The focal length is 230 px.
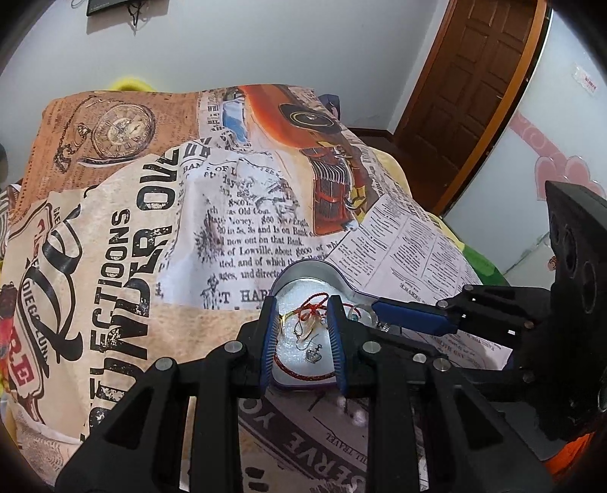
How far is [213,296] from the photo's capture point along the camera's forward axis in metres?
0.17

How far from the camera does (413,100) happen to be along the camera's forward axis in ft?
5.19

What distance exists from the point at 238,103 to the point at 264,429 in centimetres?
63.5

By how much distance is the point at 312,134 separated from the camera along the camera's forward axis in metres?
0.47

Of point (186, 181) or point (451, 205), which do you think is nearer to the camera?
point (186, 181)

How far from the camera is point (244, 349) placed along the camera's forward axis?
7.7cm

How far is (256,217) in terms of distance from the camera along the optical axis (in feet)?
0.72

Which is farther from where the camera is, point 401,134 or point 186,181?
point 401,134

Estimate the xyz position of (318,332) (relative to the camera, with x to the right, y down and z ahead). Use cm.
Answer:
(1.0, 6.1, 15.4)

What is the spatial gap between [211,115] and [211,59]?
765 mm

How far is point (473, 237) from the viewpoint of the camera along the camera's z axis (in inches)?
40.03

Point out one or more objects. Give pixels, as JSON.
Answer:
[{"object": "braided red cord bracelet", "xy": [302, 377]}]

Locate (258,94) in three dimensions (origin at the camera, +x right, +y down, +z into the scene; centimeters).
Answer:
(-12.3, -40.2, 52.3)

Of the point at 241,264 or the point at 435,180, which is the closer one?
the point at 241,264

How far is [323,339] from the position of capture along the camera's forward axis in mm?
151

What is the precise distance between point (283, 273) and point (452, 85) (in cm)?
200.4

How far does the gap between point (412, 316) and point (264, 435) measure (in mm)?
122

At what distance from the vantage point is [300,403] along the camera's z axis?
13.6 cm
